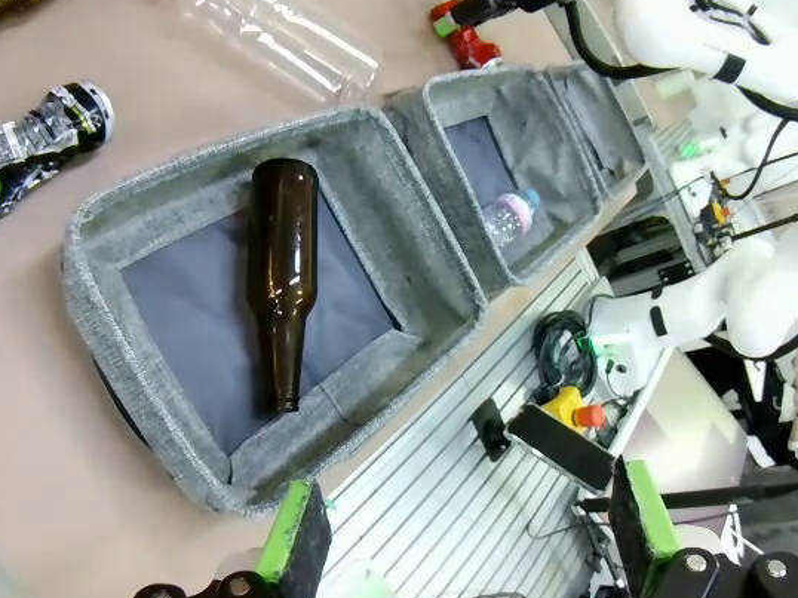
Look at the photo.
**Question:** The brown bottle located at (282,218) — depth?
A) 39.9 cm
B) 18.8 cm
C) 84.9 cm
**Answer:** A)

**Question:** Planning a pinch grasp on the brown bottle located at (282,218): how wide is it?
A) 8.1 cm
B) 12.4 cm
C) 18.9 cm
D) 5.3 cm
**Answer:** D)

